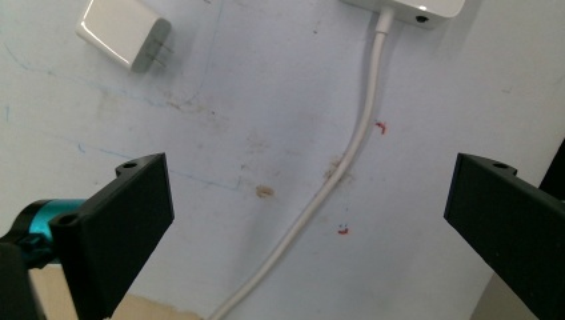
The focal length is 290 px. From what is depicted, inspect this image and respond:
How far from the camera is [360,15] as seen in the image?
22.4cm

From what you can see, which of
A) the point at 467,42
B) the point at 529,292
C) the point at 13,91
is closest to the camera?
the point at 529,292

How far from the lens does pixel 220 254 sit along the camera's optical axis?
26.2cm

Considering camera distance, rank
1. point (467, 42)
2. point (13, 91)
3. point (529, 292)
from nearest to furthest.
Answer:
1. point (529, 292)
2. point (467, 42)
3. point (13, 91)

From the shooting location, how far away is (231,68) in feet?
0.77

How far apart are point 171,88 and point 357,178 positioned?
0.17 meters

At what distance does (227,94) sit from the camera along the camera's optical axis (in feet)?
0.78

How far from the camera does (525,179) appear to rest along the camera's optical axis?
0.24 meters

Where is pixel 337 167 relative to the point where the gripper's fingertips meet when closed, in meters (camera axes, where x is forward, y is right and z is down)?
(0.132, 0.037, 0.000)

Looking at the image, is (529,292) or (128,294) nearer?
(529,292)

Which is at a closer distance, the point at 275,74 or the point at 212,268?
the point at 275,74

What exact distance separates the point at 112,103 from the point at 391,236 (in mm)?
267

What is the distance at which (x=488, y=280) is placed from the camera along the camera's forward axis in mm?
254

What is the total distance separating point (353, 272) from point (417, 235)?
0.07m

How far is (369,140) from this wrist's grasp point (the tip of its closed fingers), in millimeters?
143

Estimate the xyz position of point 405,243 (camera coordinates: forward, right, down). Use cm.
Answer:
(25.2, 10.9, 7.4)

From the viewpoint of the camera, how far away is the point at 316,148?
24.2cm

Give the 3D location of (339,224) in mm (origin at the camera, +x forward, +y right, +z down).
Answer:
(252, 51, 57)

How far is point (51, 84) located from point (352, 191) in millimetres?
273

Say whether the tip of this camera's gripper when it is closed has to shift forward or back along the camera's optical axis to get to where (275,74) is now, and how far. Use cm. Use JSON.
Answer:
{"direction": "forward", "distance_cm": 12.2}

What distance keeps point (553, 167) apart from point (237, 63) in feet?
0.90

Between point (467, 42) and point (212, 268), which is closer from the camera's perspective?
point (467, 42)

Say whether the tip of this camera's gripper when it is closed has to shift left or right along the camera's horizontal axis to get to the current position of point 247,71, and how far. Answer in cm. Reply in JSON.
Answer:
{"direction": "left", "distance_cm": 3.8}

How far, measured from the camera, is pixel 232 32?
231 mm

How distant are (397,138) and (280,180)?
0.10 meters

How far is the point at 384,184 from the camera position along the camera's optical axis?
245mm

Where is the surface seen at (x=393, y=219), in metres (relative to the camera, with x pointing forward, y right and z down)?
(0.249, 0.098, 0.052)
